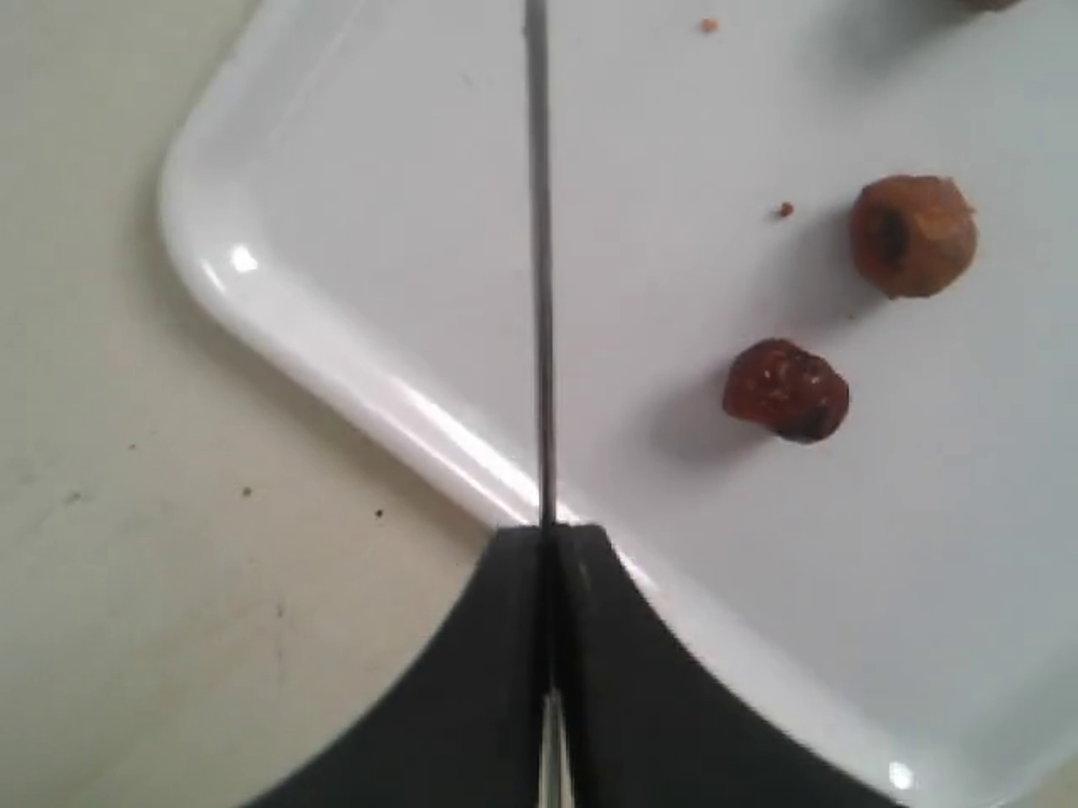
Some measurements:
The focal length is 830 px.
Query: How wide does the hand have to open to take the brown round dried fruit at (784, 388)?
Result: I'd say 2.6 centimetres.
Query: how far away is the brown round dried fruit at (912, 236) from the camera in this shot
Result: 16.7 centimetres, roughly.
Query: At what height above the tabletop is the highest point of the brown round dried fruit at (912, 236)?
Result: It reaches 2.5 centimetres.
